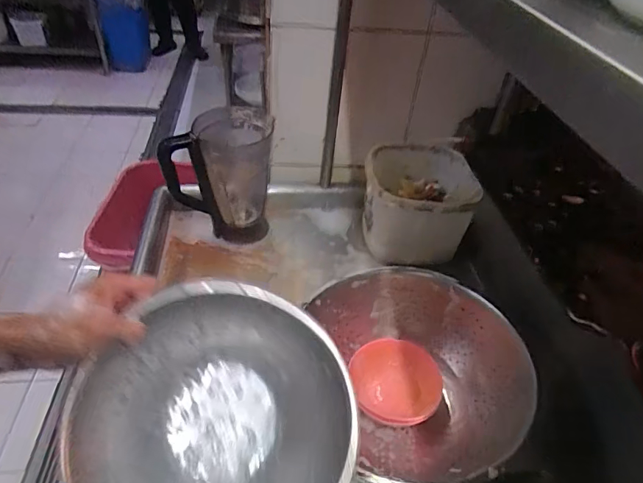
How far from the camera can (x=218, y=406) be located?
0.508m

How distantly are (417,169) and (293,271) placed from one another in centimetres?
35.3

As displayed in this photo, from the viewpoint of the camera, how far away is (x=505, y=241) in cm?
83.3

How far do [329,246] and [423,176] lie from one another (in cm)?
26.3

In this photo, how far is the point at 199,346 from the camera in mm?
501

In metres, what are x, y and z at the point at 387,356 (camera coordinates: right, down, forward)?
(0.106, 0.185, 0.735)

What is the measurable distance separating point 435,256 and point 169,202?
1.846 feet

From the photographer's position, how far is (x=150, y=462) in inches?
18.45

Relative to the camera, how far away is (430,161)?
3.265 feet

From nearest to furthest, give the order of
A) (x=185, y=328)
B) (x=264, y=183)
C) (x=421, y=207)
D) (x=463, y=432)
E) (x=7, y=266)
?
(x=185, y=328) → (x=463, y=432) → (x=421, y=207) → (x=264, y=183) → (x=7, y=266)

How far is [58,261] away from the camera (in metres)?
2.236

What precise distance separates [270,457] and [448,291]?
36.6 centimetres

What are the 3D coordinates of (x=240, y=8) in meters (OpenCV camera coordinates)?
(-0.318, -0.919, 1.803)

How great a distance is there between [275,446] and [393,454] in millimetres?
225

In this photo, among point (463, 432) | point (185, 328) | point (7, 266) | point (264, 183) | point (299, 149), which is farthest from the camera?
point (7, 266)

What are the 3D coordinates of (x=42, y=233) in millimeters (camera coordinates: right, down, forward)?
(-1379, -42, 2255)

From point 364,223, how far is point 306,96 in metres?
0.300

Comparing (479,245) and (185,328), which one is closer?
(185,328)

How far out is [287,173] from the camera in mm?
1078

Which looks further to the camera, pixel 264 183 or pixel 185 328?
pixel 264 183

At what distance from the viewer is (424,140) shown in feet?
3.217

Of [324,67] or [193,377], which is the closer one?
[193,377]

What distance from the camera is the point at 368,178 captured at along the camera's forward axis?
0.923 metres
